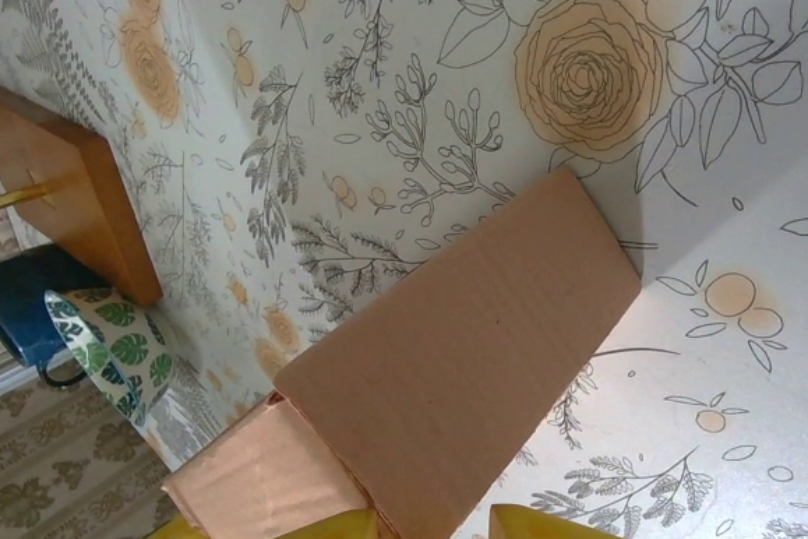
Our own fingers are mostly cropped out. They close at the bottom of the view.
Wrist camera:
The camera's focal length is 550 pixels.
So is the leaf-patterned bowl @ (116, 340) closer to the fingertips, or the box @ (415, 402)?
the box
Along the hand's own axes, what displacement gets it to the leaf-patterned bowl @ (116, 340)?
left 0.217 m / down 0.096 m / forward 0.268 m
